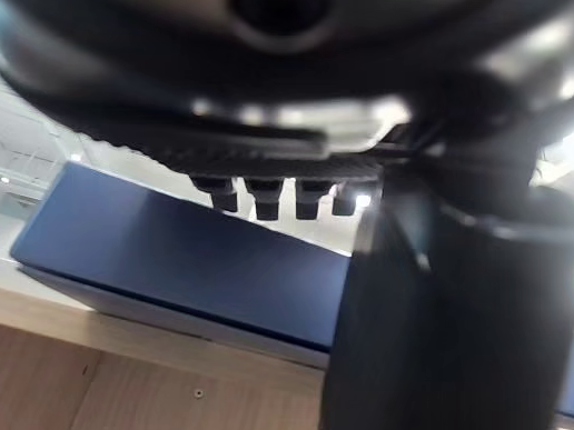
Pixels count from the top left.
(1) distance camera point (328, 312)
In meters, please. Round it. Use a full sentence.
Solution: Relative to the camera, point (328, 312) sits at a depth of 0.11 m.
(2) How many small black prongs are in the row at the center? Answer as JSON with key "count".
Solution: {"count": 4}
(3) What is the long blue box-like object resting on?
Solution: A light wooden surface
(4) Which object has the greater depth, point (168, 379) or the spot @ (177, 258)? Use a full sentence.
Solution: Of point (168, 379) and the spot @ (177, 258), the more remote from the camera is point (168, 379).
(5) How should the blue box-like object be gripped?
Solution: Grip it gently across its narrower sides and keep it level while lifting.
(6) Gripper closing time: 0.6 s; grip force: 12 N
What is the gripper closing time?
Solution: The gripper closing time is 0.6 s.
